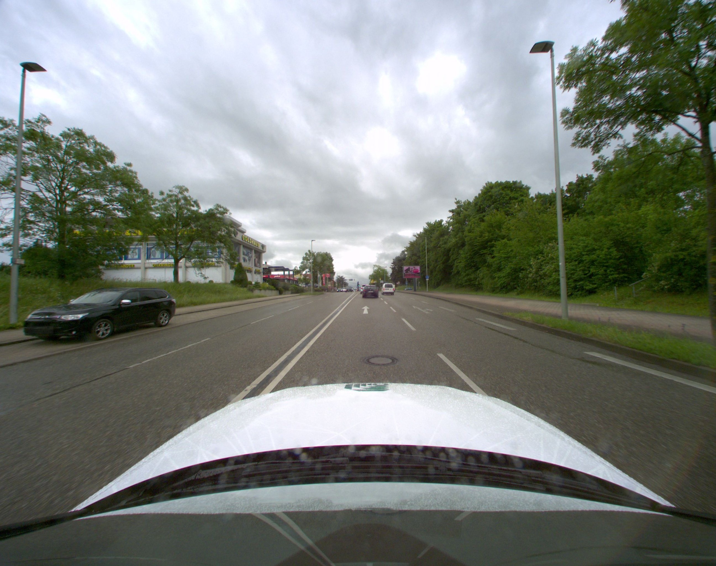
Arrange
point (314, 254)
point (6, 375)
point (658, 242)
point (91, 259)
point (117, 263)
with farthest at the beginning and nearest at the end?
point (314, 254) > point (117, 263) > point (91, 259) > point (658, 242) > point (6, 375)

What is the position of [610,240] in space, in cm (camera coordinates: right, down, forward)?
(1513, -244, 1635)

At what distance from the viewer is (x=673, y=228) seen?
1321cm

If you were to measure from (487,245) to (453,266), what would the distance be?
1541 centimetres

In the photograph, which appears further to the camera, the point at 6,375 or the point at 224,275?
the point at 224,275

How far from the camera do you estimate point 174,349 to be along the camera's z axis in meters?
7.10

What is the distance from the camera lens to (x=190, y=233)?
2794 centimetres

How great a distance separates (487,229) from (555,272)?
544 inches

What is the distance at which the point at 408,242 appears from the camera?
7251 centimetres

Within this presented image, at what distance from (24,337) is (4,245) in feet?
39.1

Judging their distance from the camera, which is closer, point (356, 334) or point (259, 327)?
point (356, 334)

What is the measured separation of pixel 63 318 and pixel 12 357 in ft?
4.81

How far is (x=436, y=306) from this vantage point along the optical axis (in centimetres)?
1788

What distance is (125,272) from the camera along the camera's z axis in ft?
137

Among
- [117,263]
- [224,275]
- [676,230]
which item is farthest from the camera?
[224,275]

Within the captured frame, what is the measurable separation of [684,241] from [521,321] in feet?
30.7

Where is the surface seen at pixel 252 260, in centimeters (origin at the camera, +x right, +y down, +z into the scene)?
(-2167, -396, 5237)

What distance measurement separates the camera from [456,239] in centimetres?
4156

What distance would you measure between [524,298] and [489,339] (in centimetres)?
1563

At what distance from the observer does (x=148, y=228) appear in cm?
2433

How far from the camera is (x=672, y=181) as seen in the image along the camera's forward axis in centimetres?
597

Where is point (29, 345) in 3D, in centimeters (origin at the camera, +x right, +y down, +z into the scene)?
(-1009, 190, 811)

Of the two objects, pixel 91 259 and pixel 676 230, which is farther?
pixel 91 259
